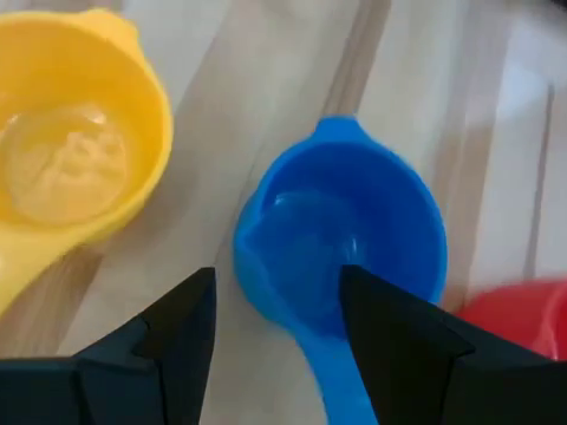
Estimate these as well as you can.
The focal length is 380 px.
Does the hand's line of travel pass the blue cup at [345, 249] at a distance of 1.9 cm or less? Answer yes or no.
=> no
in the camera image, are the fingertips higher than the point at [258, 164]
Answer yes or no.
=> No.
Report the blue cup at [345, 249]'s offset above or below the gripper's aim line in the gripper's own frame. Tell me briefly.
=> It's 2 cm down in the gripper's frame.
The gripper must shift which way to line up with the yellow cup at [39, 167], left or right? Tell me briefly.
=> I'm going with left.
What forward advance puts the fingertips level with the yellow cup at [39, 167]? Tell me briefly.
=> Around 5 cm to go.
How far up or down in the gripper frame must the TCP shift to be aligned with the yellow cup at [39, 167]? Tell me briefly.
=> Shift 2 cm up to line up.
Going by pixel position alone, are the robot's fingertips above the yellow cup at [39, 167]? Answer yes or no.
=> No.
